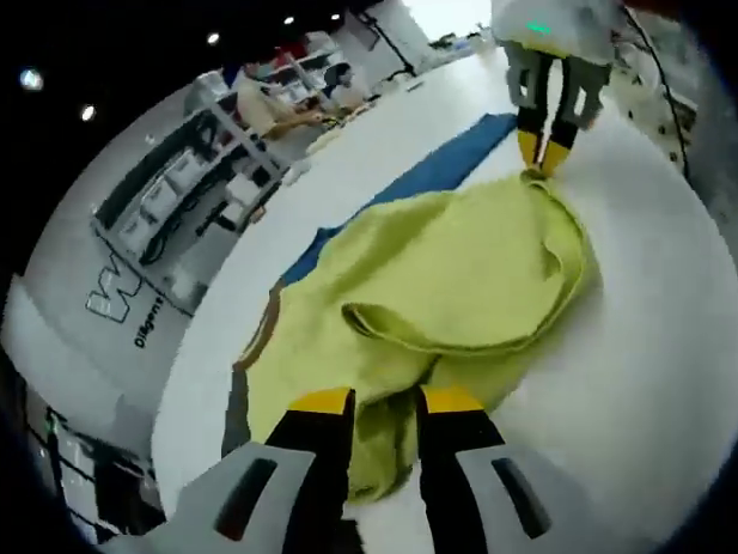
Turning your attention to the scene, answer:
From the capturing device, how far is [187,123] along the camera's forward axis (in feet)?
5.18

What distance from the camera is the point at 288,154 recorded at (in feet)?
4.05

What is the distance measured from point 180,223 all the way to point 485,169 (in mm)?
2748

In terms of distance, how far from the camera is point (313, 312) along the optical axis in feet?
0.83

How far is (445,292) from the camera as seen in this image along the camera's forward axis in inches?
6.92

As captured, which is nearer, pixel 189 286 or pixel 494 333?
pixel 494 333

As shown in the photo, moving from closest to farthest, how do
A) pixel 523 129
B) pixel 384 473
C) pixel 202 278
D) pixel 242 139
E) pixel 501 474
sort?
1. pixel 501 474
2. pixel 384 473
3. pixel 523 129
4. pixel 202 278
5. pixel 242 139

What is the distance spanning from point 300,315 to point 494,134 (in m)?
0.33

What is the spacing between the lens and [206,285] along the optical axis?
1529mm

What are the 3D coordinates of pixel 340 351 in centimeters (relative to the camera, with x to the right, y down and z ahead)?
(-2.4, 6.1, 20.3)

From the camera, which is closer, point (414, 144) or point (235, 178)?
point (414, 144)

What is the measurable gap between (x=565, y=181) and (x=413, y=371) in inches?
7.93

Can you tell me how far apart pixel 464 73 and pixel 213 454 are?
122.4cm

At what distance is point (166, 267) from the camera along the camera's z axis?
1.88 m

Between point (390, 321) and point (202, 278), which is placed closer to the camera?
point (390, 321)

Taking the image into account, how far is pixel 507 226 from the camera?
0.17m

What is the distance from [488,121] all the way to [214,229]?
1.90 metres

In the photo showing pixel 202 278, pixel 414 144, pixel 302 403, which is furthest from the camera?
pixel 202 278

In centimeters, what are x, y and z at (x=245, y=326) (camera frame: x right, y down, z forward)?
(-20.3, 8.0, 37.8)

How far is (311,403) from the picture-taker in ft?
0.31

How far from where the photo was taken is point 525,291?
13.3 centimetres

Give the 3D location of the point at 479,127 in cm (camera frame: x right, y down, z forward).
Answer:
(16.3, -22.6, 30.9)

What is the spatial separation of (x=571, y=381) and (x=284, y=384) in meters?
0.23
